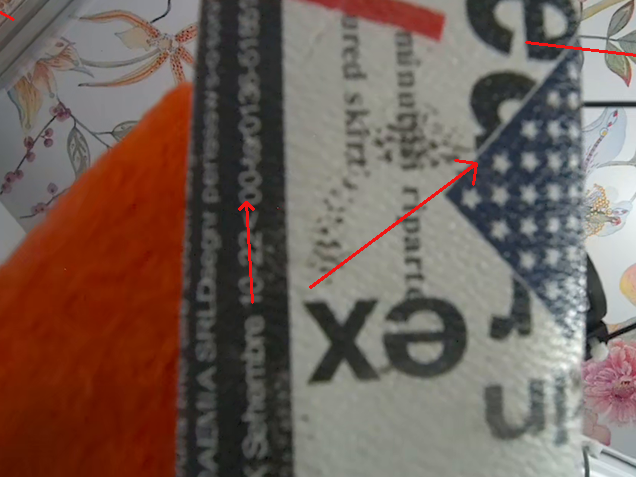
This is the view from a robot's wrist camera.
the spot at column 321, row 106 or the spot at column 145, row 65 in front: The spot at column 321, row 106.
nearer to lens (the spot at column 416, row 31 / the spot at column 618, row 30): The spot at column 416, row 31.
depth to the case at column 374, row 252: 6.1 centimeters.
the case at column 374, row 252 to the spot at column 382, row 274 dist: 0.3 centimeters.
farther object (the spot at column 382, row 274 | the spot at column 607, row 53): The spot at column 607, row 53.
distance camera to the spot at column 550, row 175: 6.2 centimeters.
